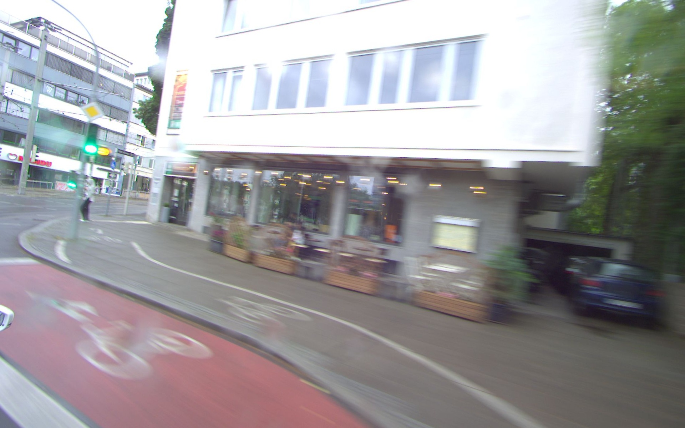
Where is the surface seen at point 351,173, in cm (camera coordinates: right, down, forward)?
(27, -164, 1191)

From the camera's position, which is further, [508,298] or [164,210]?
[164,210]

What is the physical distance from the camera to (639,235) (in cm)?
1389

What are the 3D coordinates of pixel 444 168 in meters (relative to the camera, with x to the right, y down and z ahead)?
(2.90, -1.53, 10.21)

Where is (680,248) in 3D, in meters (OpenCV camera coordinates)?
(9.51, 0.67, 9.95)

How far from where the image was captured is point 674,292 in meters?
8.75

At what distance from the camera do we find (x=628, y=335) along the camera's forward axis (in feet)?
24.9

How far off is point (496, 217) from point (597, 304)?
3.07 meters

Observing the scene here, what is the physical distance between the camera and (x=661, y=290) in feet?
26.9

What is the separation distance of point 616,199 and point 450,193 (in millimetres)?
14991

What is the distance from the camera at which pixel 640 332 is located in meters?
8.06

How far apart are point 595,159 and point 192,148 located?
43.1ft

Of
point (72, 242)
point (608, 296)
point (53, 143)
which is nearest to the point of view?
point (608, 296)

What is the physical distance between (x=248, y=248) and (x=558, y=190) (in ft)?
31.4

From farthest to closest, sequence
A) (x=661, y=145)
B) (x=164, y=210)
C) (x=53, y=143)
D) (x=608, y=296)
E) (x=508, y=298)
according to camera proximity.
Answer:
1. (x=53, y=143)
2. (x=164, y=210)
3. (x=608, y=296)
4. (x=508, y=298)
5. (x=661, y=145)

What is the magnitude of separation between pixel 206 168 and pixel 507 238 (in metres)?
12.2

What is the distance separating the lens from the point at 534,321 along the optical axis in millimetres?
7604

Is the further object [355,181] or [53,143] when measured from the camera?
[53,143]

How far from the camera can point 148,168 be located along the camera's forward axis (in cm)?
5161

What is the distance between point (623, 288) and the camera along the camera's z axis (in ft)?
27.5

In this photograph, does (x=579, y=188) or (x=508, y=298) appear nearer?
(x=508, y=298)

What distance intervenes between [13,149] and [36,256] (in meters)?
43.0

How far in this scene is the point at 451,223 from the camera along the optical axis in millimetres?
10138
